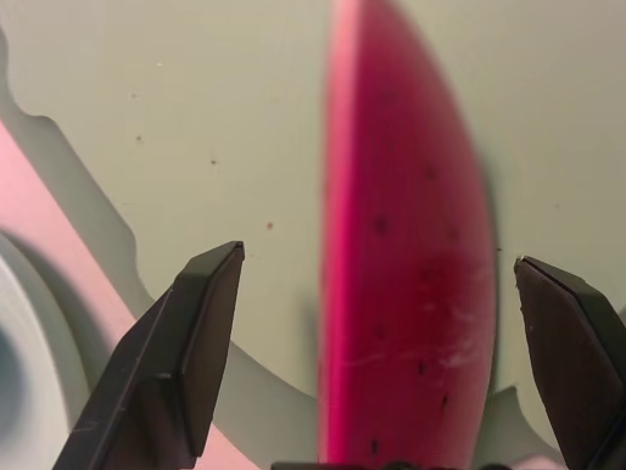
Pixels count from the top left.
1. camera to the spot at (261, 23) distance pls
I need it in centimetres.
14.9
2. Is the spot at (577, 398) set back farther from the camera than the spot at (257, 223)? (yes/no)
no
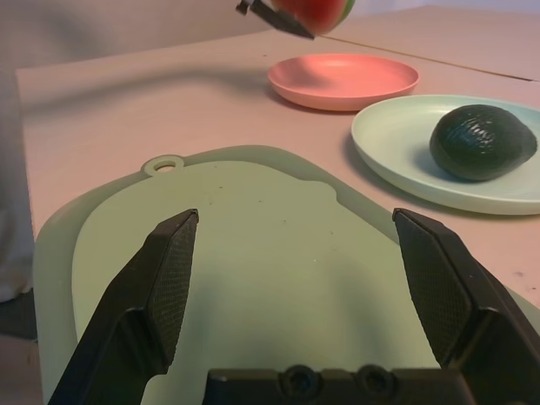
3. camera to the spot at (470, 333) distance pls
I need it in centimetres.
8.0
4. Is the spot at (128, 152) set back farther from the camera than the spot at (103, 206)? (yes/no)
yes
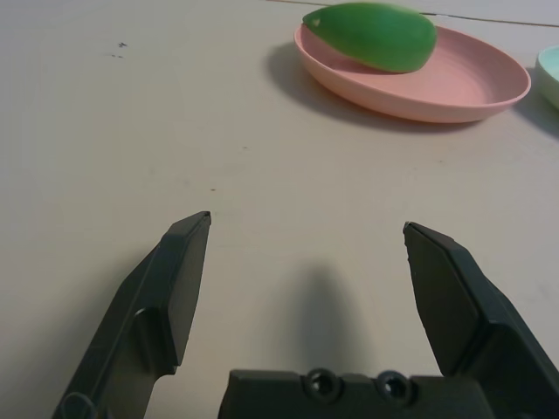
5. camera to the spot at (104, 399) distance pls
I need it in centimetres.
6.1
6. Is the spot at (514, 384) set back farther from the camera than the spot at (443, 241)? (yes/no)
no
